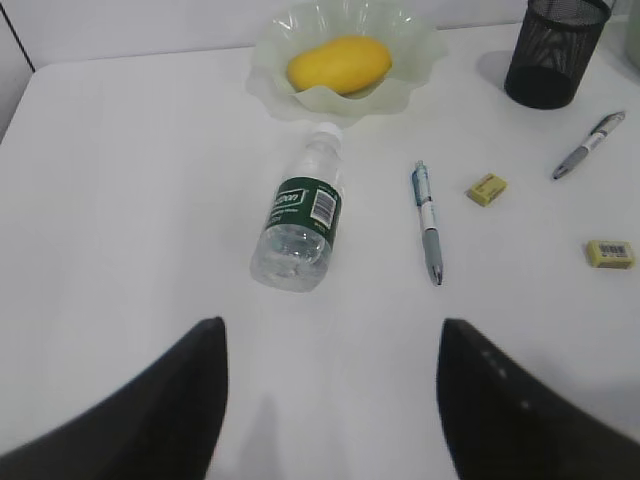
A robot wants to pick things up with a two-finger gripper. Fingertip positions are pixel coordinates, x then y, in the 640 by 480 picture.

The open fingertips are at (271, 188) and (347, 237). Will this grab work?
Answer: Yes

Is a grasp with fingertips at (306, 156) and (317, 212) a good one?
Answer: No

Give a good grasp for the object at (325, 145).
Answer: [[271, 187], [354, 199]]

